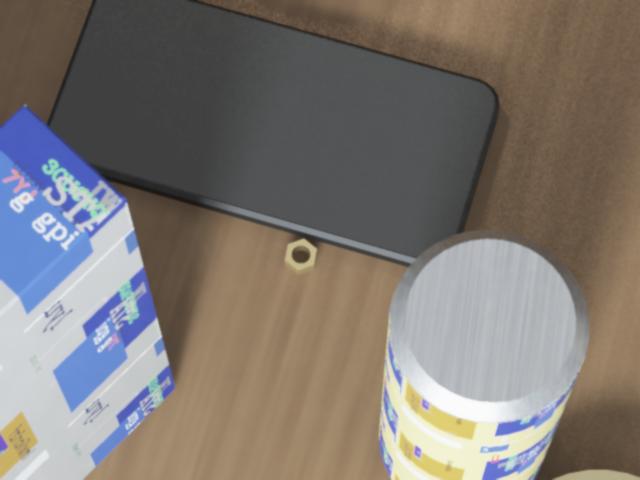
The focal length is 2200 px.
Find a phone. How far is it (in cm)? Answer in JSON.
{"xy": [276, 125], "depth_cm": 73.1}
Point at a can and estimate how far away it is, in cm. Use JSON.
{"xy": [479, 359], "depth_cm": 57.5}
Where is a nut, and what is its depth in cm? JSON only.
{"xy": [296, 248], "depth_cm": 72.3}
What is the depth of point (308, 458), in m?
0.703
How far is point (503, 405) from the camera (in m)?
0.571
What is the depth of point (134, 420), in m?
0.698
